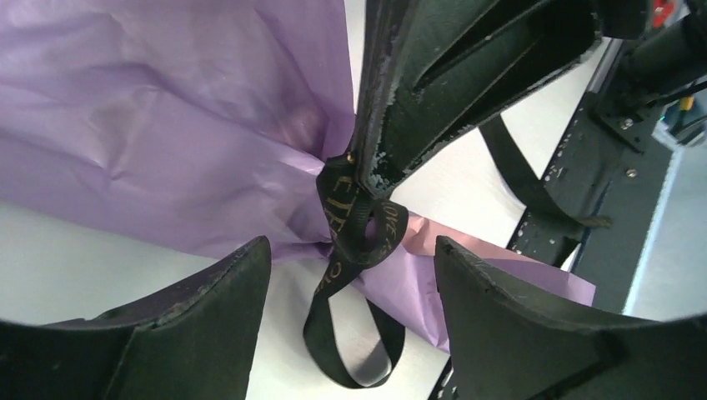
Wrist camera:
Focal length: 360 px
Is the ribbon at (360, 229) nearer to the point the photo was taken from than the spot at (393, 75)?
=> no
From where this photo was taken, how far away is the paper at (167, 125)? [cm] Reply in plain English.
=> It's roughly 18.4cm from the lens.
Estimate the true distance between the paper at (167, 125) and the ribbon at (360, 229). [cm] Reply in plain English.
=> 12.4cm or so.
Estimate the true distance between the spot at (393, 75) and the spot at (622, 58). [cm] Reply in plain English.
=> Estimated: 43.4cm.
